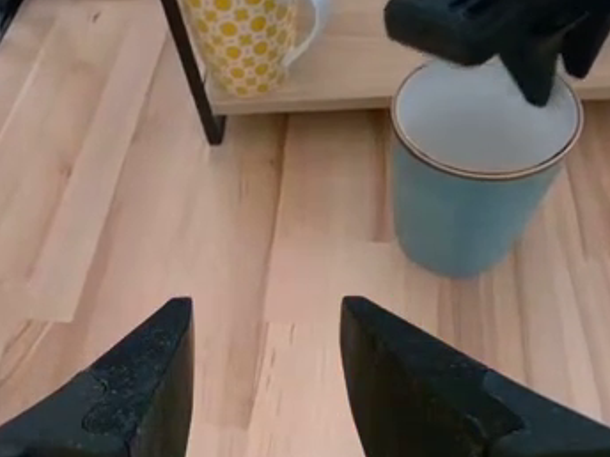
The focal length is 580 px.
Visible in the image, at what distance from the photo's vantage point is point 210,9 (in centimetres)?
36.9

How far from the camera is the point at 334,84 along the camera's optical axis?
44.8 centimetres

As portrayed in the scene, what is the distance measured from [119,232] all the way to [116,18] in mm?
284

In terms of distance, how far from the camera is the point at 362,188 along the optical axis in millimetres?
449

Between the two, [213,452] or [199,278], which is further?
[199,278]

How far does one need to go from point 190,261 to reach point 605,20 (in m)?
0.290

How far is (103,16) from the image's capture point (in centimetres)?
60.1

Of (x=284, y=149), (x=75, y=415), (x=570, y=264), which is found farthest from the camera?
(x=284, y=149)

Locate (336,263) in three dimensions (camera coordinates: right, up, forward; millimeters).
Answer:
(20, -24, 415)

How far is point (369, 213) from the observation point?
437 millimetres

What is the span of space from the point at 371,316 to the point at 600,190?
0.391 meters

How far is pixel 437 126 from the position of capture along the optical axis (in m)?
0.322

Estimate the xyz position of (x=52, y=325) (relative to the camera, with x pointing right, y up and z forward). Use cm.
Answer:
(-18.4, -7.1, 40.1)

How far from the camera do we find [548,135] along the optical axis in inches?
12.43

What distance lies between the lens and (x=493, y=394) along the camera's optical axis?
72 millimetres

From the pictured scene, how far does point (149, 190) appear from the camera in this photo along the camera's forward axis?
46.3cm

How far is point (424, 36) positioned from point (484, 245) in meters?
0.152

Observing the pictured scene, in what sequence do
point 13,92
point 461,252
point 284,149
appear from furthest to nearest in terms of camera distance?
1. point 13,92
2. point 284,149
3. point 461,252

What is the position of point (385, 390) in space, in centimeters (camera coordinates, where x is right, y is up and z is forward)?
(1.1, -2.4, 8.7)

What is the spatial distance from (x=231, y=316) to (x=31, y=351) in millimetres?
146

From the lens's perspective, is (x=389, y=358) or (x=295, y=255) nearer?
(x=389, y=358)

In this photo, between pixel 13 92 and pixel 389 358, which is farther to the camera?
pixel 13 92

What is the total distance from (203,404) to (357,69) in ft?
0.892
